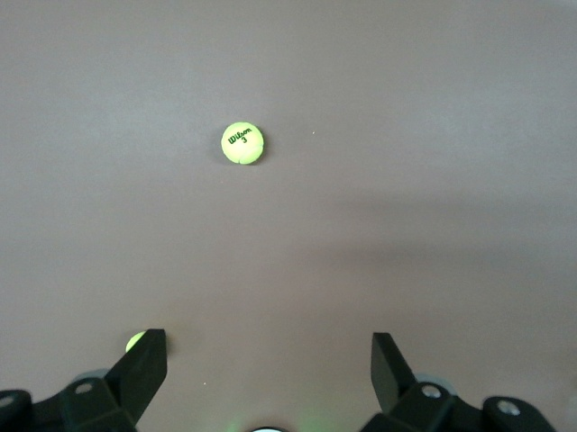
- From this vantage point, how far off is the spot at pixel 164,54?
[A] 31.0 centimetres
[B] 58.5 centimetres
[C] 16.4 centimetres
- B
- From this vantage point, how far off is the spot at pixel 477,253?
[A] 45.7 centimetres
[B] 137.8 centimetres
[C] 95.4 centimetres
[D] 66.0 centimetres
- D
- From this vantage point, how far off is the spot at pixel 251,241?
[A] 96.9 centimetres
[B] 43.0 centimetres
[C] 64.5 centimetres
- C
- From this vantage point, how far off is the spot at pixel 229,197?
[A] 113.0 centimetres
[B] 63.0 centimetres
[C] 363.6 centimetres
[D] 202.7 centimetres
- B
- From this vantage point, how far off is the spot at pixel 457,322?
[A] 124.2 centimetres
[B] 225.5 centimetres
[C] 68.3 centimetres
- C
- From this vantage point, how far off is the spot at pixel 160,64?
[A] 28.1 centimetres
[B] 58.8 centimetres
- B
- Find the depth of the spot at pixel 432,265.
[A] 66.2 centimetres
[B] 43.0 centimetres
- A
